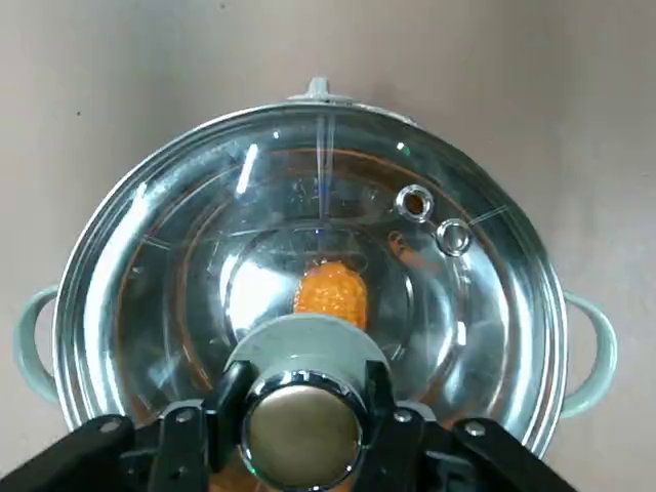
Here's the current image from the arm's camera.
Find the metal knob and give the pixel.
Answer: (x=305, y=442)
distance from camera to the surface at (x=563, y=210), in mm? Leave out the unit.
Answer: 316
Depth estimate for the surface at (x=516, y=464), please. (Unit: mm) Leave out the unit.
Answer: 87
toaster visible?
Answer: no
